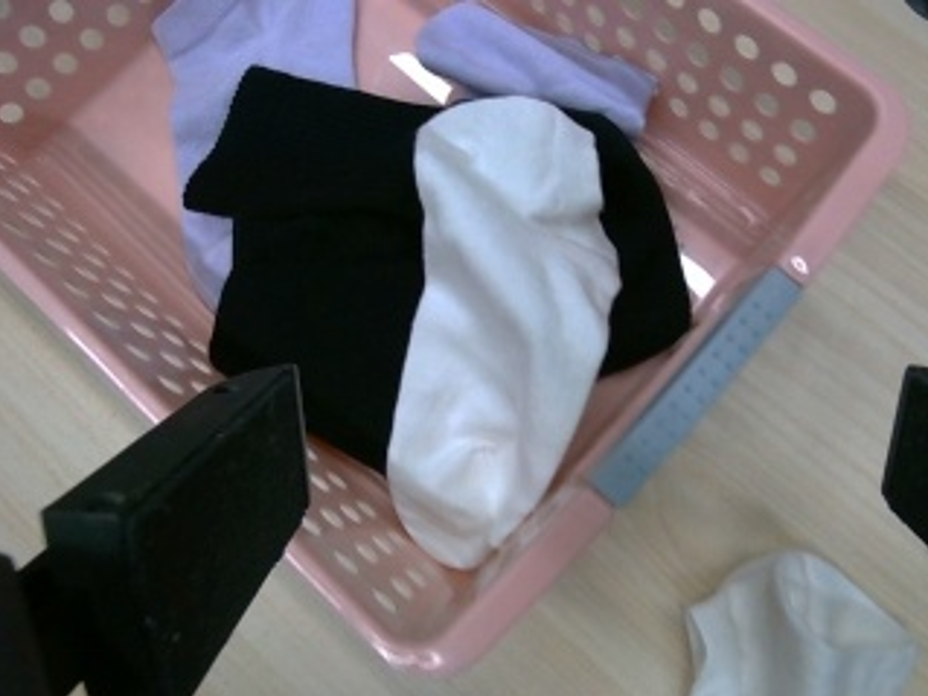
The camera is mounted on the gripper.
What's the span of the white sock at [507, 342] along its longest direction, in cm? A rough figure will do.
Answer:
around 16 cm
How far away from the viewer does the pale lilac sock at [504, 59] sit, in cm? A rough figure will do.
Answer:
around 25 cm
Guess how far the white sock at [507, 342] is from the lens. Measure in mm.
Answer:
around 219 mm
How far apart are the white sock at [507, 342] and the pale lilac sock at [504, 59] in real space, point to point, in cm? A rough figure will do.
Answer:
around 12 cm
